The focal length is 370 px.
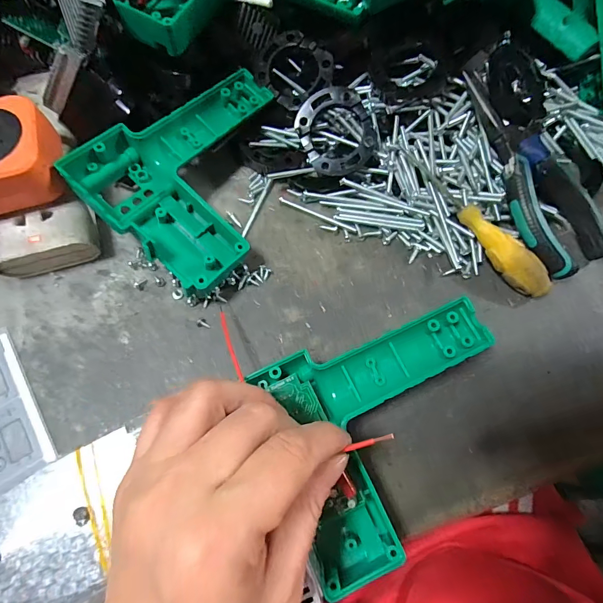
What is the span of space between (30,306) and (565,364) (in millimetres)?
359

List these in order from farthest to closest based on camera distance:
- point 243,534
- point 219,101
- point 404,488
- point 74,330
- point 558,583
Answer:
point 558,583, point 219,101, point 74,330, point 404,488, point 243,534

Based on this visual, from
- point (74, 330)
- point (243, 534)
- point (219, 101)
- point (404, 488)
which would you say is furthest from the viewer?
point (219, 101)

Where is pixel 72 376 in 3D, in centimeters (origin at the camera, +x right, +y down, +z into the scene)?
(-14.5, 4.7, 23.6)

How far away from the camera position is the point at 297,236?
10.81 inches

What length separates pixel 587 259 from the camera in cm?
26.9

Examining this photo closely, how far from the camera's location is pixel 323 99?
0.27 meters

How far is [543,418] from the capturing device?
235 millimetres

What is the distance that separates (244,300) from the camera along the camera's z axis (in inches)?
10.09

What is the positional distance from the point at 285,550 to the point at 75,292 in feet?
0.70

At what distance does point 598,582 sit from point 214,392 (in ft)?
1.36

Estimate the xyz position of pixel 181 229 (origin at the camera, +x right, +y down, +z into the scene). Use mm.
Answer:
(-83, -49, 257)

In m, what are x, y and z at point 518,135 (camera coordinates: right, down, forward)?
(0.152, -0.117, 0.262)

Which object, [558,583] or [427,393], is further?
[558,583]

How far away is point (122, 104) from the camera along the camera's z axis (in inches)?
10.14

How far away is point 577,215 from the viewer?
270 millimetres

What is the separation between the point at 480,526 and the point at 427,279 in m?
0.25

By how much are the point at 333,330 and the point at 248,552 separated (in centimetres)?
15.4

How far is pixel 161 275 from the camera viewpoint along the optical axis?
0.26 m

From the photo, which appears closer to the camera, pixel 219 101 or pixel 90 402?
pixel 90 402

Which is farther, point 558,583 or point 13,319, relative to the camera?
point 558,583

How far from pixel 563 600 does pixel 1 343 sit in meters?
0.46

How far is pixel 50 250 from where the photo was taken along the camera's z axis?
0.784 feet
